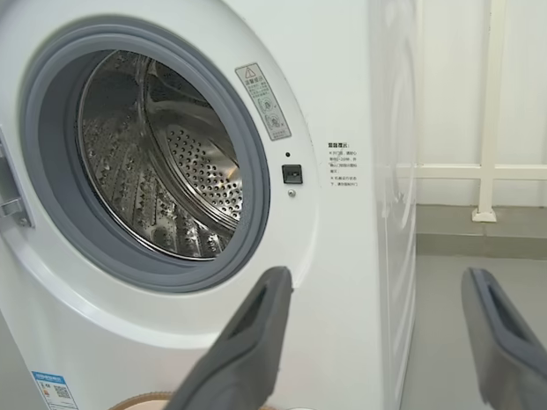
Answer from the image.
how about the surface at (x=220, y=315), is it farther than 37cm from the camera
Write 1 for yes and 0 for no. 1
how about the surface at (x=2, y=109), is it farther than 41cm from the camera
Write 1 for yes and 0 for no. 1
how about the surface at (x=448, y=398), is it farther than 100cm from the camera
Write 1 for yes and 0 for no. 0
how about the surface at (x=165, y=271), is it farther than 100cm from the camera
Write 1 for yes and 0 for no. 0
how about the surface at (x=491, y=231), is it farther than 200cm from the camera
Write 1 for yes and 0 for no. 0
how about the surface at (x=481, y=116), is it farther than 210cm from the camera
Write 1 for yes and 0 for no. 0
